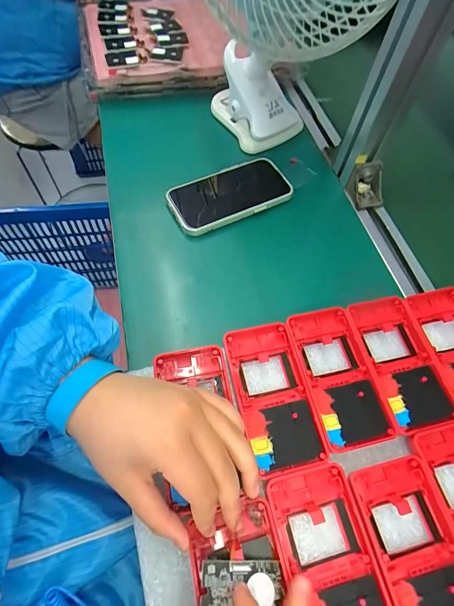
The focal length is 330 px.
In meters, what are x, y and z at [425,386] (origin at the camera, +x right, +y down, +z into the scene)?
(0.177, 0.074, 0.299)

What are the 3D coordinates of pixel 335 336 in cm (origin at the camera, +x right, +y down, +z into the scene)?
(10.5, 3.2, 32.3)

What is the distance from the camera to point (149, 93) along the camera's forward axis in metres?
0.523

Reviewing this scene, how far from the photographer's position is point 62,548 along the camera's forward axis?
0.295m

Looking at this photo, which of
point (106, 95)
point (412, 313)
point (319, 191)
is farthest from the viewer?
point (106, 95)

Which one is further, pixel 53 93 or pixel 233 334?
pixel 53 93

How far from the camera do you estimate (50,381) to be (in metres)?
0.229

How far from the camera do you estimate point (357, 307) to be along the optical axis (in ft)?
1.080

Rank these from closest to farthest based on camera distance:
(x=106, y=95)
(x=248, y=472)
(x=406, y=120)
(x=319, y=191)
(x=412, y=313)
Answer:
(x=248, y=472)
(x=412, y=313)
(x=406, y=120)
(x=319, y=191)
(x=106, y=95)

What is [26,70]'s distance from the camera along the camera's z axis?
69.7 cm

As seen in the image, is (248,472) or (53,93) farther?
(53,93)

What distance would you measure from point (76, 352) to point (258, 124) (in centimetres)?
39.7

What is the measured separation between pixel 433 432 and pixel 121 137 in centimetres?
64.8

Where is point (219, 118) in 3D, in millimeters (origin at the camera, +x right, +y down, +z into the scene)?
(-12, -283, 514)

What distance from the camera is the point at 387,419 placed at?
28.0 cm

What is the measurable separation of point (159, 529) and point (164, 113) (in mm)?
579

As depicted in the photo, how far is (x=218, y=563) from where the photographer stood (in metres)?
0.217

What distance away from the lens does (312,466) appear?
0.844 ft

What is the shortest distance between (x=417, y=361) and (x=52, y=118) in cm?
88.4

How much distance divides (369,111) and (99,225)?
0.736 m

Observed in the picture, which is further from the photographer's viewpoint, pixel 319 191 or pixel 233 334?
pixel 319 191

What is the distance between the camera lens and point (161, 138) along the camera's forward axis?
637 mm

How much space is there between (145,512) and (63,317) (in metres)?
0.144
